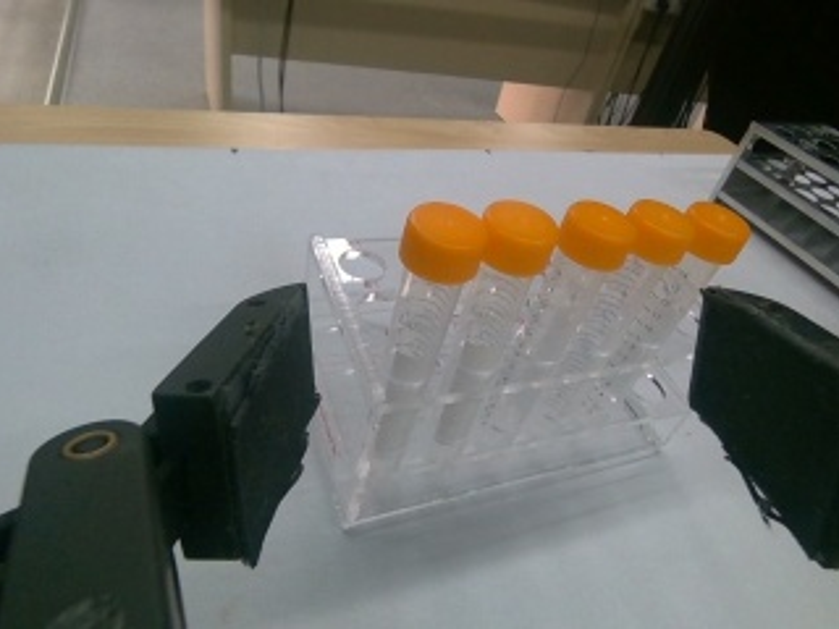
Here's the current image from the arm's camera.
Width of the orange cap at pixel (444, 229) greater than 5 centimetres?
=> Nope.
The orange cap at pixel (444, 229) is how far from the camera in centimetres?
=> 13.9 centimetres.
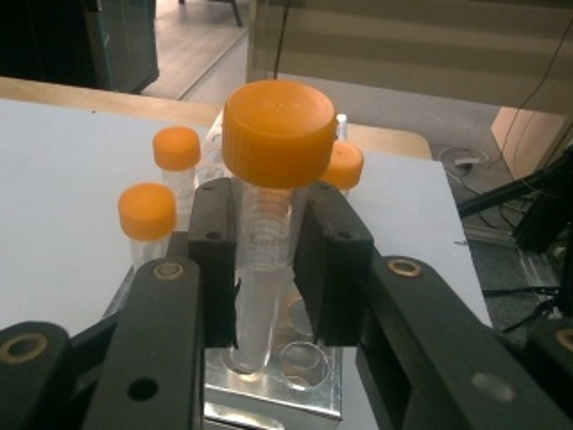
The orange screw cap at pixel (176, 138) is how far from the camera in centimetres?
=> 17.3 centimetres.
